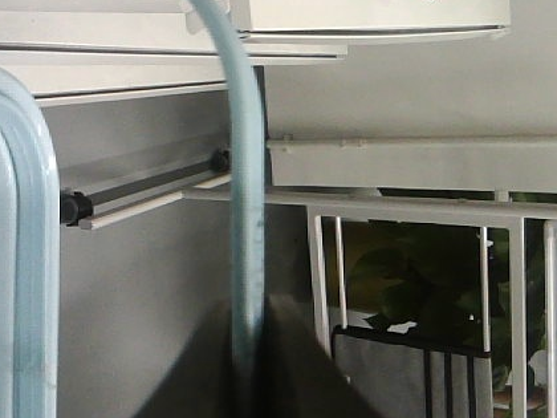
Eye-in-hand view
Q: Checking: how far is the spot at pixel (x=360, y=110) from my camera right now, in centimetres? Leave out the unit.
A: 155.4
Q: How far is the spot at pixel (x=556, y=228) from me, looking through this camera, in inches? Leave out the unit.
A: 44.6
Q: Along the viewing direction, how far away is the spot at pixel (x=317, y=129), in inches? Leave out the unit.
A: 63.8
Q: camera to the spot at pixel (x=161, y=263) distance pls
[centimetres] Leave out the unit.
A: 149.1
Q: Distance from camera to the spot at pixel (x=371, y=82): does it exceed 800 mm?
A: yes
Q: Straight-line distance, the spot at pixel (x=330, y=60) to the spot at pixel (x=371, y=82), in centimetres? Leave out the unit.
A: 25.7
